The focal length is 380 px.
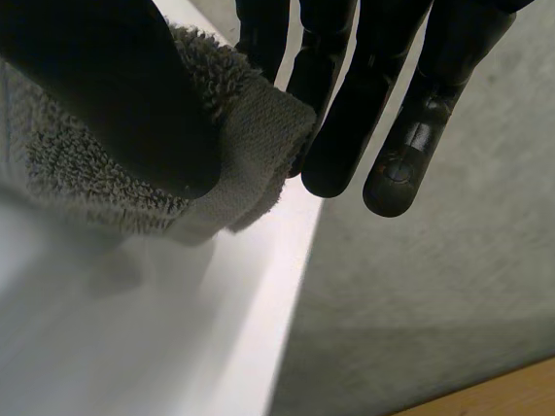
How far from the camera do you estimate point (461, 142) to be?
0.582 meters

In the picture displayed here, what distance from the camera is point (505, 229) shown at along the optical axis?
0.633 metres

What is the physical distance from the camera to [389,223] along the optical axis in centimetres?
68.5

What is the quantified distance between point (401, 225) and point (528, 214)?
193mm

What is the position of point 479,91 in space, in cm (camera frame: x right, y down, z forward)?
(28.5, -16.4, 53.9)

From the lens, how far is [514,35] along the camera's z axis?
49.7 cm

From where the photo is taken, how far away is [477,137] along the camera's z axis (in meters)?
0.573

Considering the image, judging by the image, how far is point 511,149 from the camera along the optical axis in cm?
56.8

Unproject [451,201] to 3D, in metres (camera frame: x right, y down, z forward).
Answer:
(0.286, -0.010, 0.632)

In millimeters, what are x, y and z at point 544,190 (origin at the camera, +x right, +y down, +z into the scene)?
(408, -26, 586)

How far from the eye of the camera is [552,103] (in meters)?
0.526

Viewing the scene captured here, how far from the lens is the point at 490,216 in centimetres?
62.8

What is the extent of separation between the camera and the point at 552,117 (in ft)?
1.752
